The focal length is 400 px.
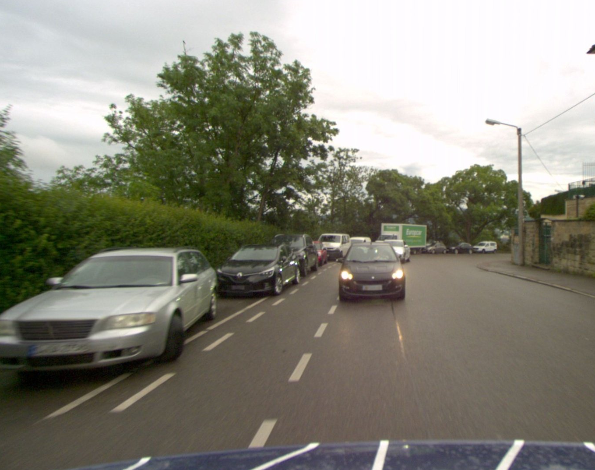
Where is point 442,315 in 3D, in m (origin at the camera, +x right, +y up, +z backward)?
(3.09, -1.70, -7.92)

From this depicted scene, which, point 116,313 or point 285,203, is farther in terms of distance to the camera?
point 285,203

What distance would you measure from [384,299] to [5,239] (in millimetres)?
7767

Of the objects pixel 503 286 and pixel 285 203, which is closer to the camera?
pixel 503 286

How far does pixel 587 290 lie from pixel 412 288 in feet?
17.5

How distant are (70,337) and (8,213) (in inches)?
191

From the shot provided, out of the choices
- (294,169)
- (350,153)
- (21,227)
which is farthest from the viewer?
(350,153)

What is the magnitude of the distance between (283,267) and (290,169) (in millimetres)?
15815

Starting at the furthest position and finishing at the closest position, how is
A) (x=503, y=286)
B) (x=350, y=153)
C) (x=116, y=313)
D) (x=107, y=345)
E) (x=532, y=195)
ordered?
1. (x=532, y=195)
2. (x=350, y=153)
3. (x=503, y=286)
4. (x=116, y=313)
5. (x=107, y=345)

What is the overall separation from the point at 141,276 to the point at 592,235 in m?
14.9

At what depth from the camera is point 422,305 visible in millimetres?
9206

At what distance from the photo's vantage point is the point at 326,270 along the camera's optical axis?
20.3m

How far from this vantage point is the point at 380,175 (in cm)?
4562

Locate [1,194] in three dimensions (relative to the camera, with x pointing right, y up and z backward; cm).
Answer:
(-538, 75, -904)

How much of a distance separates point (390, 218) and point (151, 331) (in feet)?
146

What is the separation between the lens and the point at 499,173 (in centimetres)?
5725

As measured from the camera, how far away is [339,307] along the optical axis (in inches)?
381

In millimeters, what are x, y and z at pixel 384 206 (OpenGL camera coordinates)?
(11833, 3757, -51421)

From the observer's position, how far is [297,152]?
26456mm

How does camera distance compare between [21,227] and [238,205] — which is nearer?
[21,227]

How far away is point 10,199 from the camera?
8.91m

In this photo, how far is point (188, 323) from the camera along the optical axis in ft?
21.6

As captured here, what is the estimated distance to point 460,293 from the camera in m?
11.0
